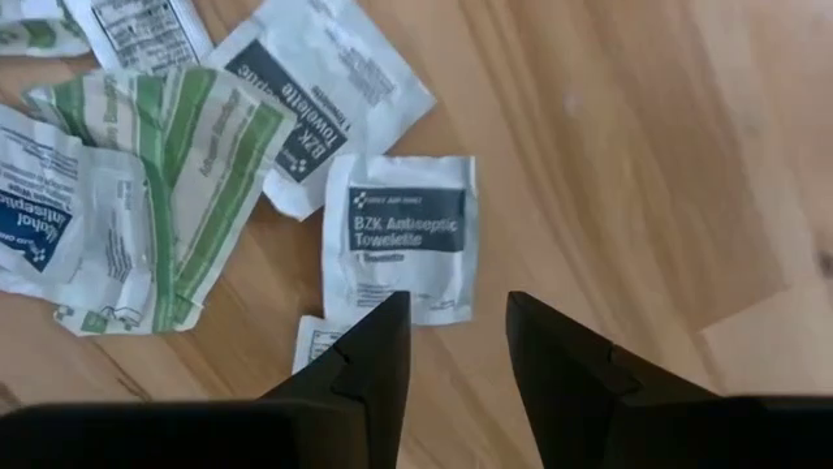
Operator: Does the alcohol pad packet at (400,209) appear on the right-hand side relative to the gripper?
Robot: no
Operator: What's the distance from the claw tips to the narrow white-and-green paper strip packet at (203,125)?
Robot: about 3.5 in
Operator: camera to the alcohol pad packet at (400,209) distance pls
Robot: about 5.2 in
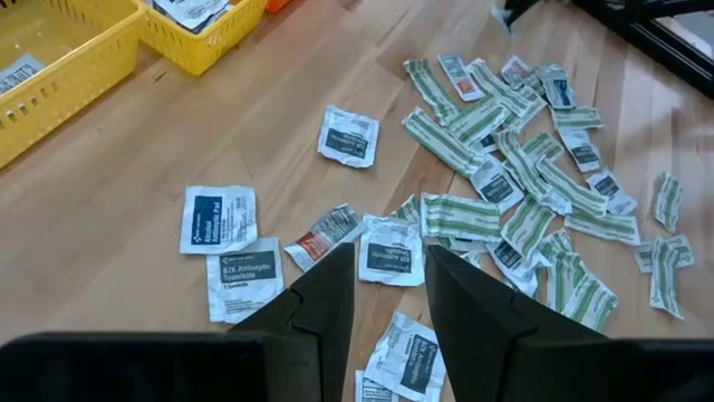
Operator: Does the yellow tray at (78,34) appear on the right-hand side relative to the gripper?
Robot: no
Operator: What's the distance from the claw tips to the white square packet at (219,227)?
Robot: about 7.2 in
Operator: camera to the yellow tray at (78,34) distance pls
Robot: about 10.8 in
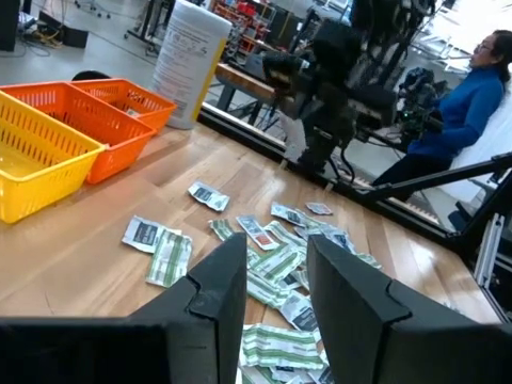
Operator: Does the yellow slotted plastic tray at (35,156) appear on the right-hand side relative to the gripper?
Robot: no
Operator: camera to the yellow slotted plastic tray at (35,156) distance pls
Robot: about 14.9 in
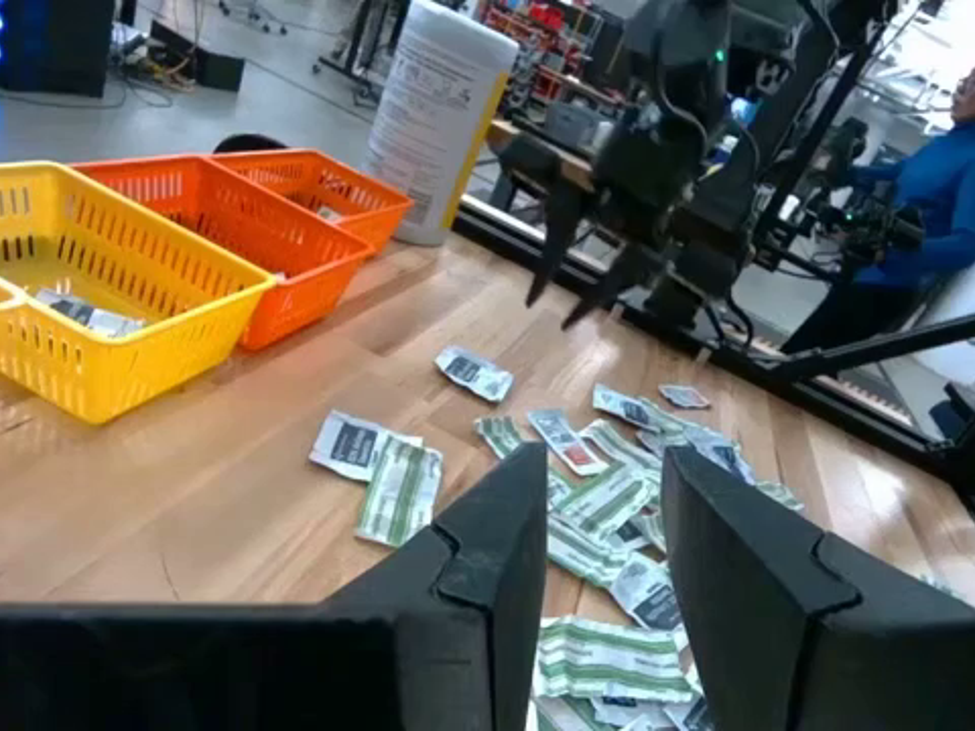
Operator: Does the yellow tray at (45,226) appear on the right-hand side relative to the gripper?
Robot: no
Operator: camera to the yellow tray at (45,226) distance pls
Robot: about 14.7 in
